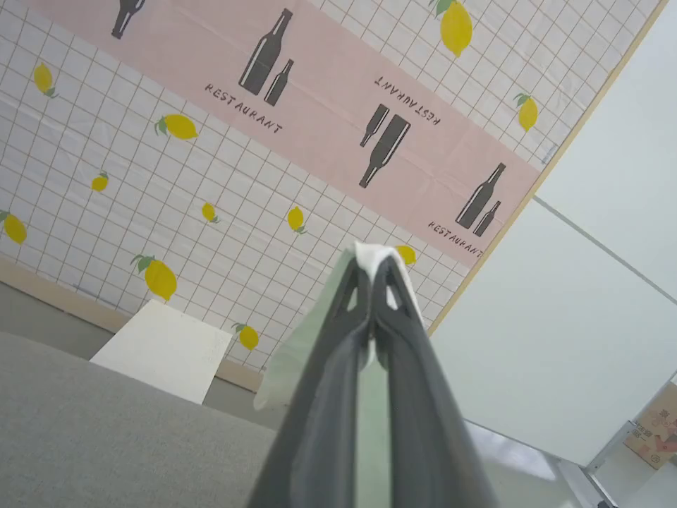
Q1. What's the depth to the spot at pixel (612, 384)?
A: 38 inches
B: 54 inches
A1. B

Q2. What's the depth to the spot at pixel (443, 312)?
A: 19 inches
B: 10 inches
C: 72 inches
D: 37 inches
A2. D

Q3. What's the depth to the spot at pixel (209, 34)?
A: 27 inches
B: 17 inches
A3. A

